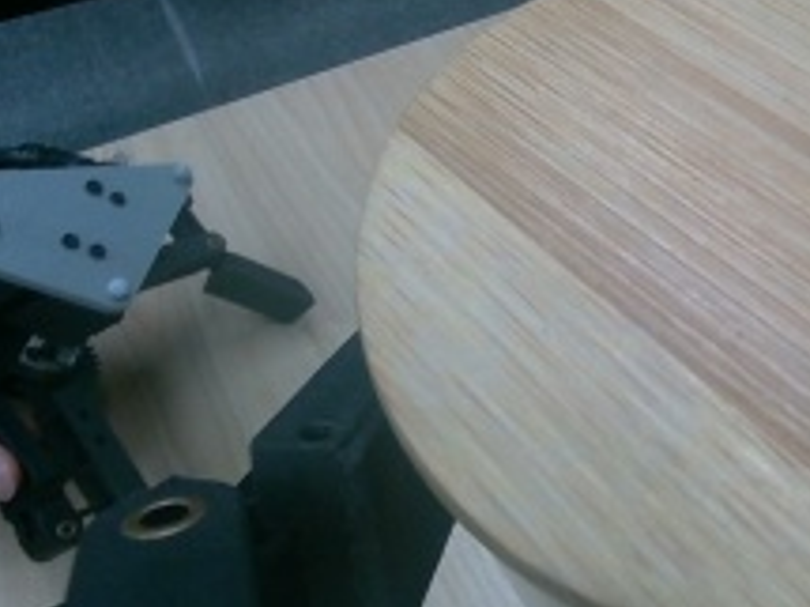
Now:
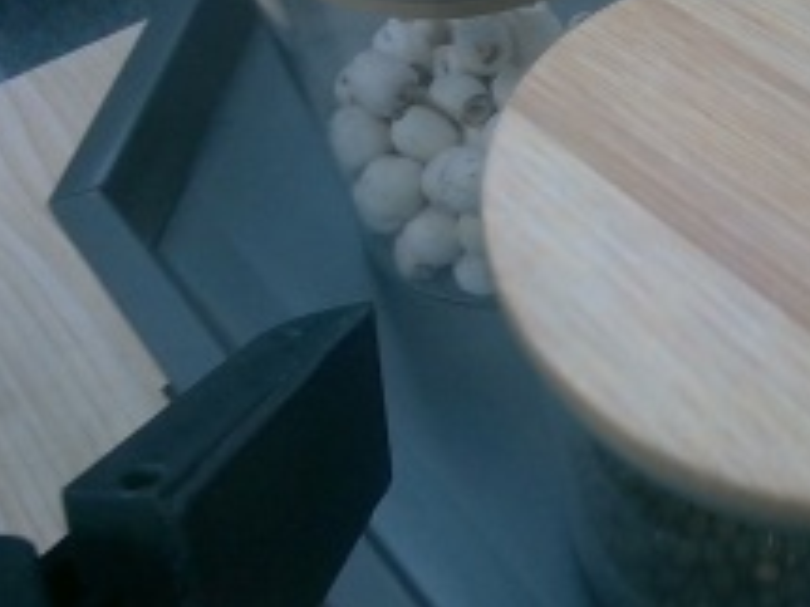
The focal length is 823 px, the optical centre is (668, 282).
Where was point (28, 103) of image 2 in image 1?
[351, 92]
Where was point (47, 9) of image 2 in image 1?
out of view
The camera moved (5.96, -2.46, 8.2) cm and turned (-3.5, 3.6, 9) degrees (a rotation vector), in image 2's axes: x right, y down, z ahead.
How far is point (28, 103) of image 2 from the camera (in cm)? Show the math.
In image 1: (351, 92)
Lens distortion: small
Without the rotation = (351, 92) rotated by (3.5, -3.6, -9) degrees = (254, 91)
Disparity in x = 254 - 28 = 226 px
Pixels from centre = 254 - 668 = -414 px
Depth = (focal length · move right - pixels from centre · move ahead) / disparity = (823 · 5.96 - (-414) · 8.2) / 226 = (4905.08 - (-3394.8)) / 226 = 8299.88 / 226 = 36.7 cm
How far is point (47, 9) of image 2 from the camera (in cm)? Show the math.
In image 1: out of view, so can't triangulate
Estimated depth ≈ 133.9 cm
